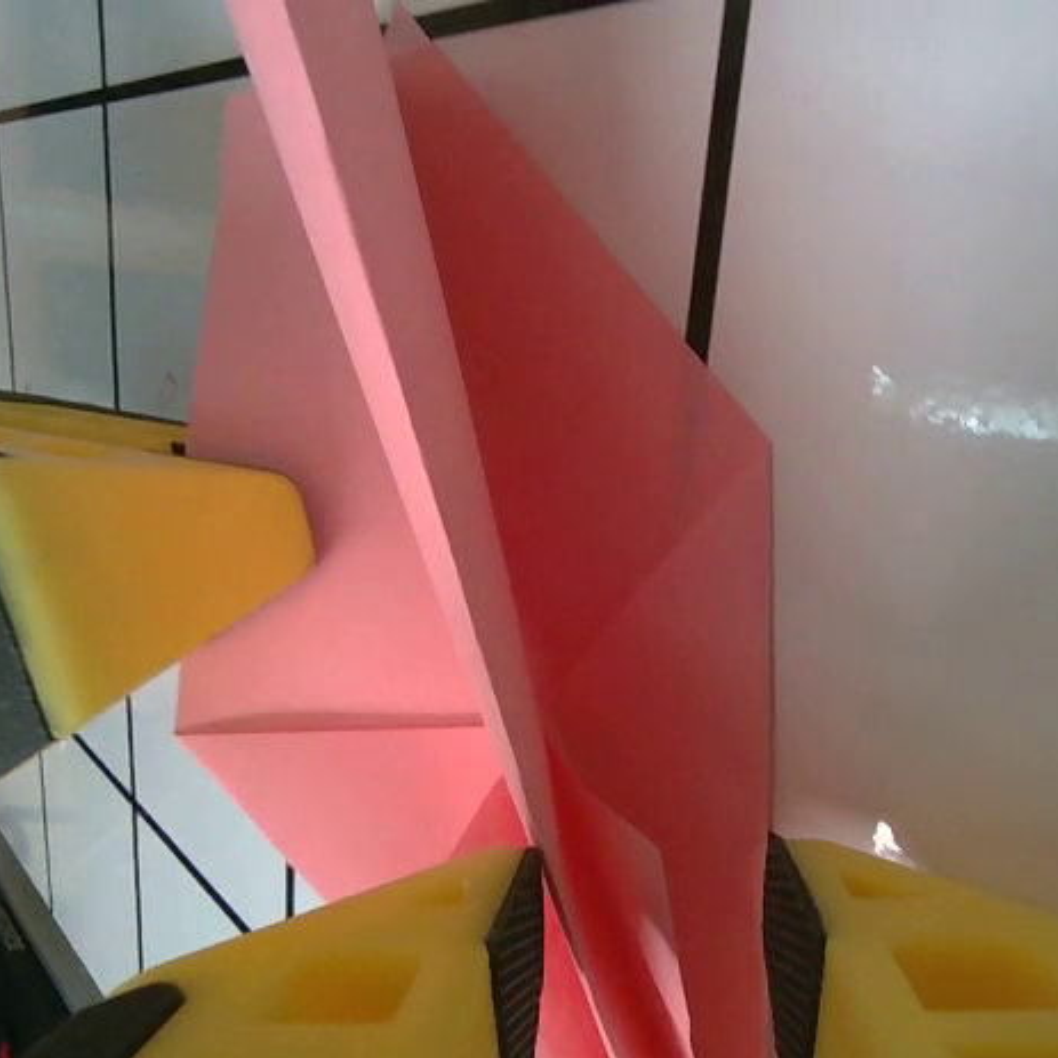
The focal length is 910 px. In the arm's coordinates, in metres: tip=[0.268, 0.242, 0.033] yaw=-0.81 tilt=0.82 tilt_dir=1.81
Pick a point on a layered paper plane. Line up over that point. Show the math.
Layered paper plane: pixel (588, 572)
Spot straight below the gripper: (771, 831)
Gap right in the image ≈ -0.023 m
Gap up in the image ≈ 0.031 m
Image right, in the arm's axes = (cos(yaw), sin(yaw)) = (cos(-0.81), sin(-0.81)) = (0.689, -0.724)
Image up, in the arm's axes = (-sin(yaw), cos(yaw)) = (0.724, 0.689)
Move = gap right * image right + gap up * image up = -0.023 * (0.689, -0.724) + 0.031 * (0.724, 0.689) = (0.007, 0.038) m
Target = tip + move = (0.268, 0.242) + (0.007, 0.038) = (0.275, 0.280) m
Length of the move = sqrt(0.007^2 + 0.038^2) = 0.039 m
Lined up to begin with (within 0.02 m)? 0.039 >= 0.02, so no
